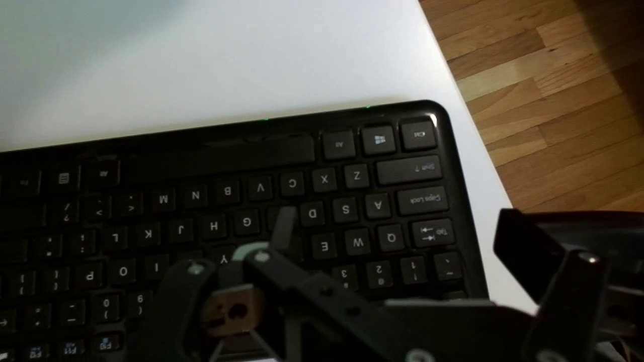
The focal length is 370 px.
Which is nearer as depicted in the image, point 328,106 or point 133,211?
point 133,211

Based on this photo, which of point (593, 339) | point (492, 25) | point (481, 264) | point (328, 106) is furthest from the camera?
point (492, 25)

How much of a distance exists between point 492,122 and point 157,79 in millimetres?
922

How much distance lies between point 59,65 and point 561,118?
108.9cm

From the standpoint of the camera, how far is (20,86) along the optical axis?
0.817 ft

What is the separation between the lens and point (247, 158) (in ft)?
0.727

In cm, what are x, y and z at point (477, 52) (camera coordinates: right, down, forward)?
(41.6, -35.6, 100.7)

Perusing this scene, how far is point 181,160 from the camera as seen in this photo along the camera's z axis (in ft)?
0.729

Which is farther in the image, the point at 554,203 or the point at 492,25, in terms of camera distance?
the point at 492,25

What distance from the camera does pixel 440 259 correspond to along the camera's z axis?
206mm

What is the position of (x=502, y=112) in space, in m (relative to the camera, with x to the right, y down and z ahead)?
(0.471, -0.187, 0.981)

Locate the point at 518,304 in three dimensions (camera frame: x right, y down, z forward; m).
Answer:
(0.114, 0.073, 0.218)

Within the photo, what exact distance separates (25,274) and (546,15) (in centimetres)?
123.9

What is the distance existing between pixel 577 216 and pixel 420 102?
16.8 centimetres

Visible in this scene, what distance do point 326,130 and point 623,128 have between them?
1.087 m

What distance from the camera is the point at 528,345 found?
2.85 inches

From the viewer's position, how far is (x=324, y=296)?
0.089 meters

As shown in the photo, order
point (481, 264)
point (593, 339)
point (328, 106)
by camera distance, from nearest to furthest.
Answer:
point (593, 339)
point (481, 264)
point (328, 106)

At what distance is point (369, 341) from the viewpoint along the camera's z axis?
0.073 metres

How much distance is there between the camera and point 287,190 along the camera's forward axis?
0.709ft

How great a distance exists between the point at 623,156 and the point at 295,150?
3.573 feet

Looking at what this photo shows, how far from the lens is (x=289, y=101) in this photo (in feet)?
0.801

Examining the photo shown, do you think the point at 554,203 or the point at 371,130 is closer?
the point at 371,130
